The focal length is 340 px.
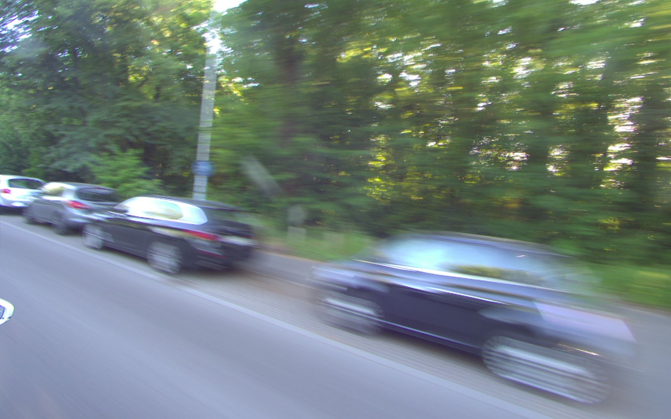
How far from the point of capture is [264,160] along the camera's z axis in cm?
1198

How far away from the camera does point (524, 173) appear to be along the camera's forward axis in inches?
529

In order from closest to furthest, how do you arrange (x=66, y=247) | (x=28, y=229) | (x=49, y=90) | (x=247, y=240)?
(x=247, y=240)
(x=66, y=247)
(x=28, y=229)
(x=49, y=90)

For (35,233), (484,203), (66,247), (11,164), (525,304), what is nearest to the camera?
(525,304)

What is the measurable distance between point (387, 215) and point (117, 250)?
13.8 metres

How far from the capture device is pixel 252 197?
73.8 feet

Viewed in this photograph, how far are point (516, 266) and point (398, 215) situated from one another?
14282 mm

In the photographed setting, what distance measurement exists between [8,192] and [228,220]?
1068 cm

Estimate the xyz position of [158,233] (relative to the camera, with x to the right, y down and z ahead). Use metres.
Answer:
(-3.55, 0.27, 6.84)

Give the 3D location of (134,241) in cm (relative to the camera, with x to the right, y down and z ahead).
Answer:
(-428, 45, 728)

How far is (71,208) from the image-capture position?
9.58m

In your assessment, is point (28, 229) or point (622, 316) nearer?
point (622, 316)

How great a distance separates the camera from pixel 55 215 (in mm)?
10026

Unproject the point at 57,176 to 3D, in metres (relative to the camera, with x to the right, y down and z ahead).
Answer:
(-18.00, -2.65, 22.23)

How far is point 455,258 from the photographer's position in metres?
4.22

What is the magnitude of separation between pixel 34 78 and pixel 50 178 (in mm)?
7385

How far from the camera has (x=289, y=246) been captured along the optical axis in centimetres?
1130

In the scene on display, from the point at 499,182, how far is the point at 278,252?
901cm

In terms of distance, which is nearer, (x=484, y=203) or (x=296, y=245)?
(x=296, y=245)

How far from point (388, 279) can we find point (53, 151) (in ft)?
73.4

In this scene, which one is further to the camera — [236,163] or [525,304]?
[236,163]

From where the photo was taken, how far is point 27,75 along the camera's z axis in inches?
680

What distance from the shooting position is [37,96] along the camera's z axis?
18916 millimetres
